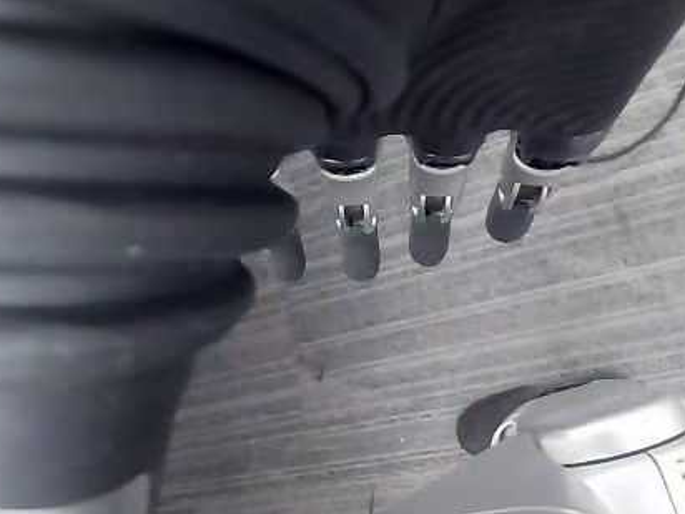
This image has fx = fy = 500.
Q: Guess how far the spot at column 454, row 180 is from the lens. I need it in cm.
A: 18.1 centimetres from the camera.
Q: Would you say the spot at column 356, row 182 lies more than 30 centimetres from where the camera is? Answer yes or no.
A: no
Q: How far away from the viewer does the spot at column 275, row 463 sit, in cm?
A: The camera is 66.5 centimetres from the spot at column 275, row 463.
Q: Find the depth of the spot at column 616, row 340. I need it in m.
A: Its depth is about 0.546 metres.
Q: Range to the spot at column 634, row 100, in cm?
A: That's 58.3 centimetres.
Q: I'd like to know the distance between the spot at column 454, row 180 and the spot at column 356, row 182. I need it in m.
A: Best guess: 0.035 metres.
